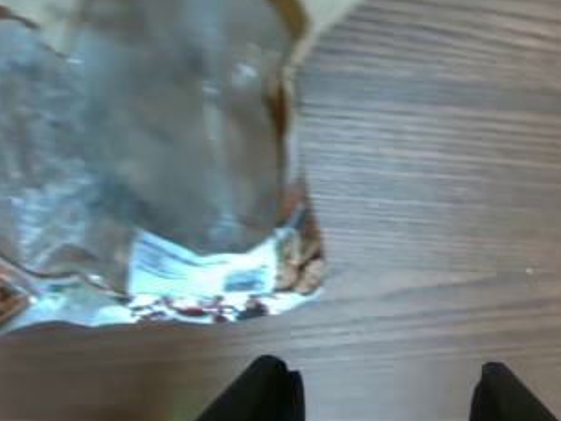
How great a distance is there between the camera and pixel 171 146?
0.599 feet

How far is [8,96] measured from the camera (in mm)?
182

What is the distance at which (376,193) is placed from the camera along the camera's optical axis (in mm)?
224

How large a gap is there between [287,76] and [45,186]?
0.265ft

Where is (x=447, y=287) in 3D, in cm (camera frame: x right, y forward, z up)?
(7.3, 25.6, -3.4)

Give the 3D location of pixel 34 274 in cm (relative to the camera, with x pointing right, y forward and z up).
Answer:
(-8.0, 21.5, -2.1)

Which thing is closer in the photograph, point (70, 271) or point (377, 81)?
point (377, 81)

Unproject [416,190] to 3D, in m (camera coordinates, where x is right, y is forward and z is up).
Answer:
(0.051, 0.221, 0.008)

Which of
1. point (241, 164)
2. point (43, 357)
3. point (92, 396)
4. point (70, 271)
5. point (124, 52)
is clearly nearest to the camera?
point (124, 52)

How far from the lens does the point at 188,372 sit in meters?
0.305

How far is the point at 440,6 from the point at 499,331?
16.7cm

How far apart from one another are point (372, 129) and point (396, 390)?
0.163m

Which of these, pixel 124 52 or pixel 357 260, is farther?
pixel 357 260

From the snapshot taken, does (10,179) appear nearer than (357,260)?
Yes

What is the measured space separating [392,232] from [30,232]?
12.7 centimetres

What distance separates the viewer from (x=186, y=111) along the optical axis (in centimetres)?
17.4

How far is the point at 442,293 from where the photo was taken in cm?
25.9

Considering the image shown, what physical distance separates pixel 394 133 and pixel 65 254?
116 millimetres

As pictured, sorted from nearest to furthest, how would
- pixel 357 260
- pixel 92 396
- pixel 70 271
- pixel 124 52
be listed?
pixel 124 52
pixel 70 271
pixel 357 260
pixel 92 396

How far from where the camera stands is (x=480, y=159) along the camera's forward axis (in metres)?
0.210

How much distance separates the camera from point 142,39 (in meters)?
0.156

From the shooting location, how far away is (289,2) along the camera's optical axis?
0.480ft

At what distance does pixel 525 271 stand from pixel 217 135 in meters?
0.149
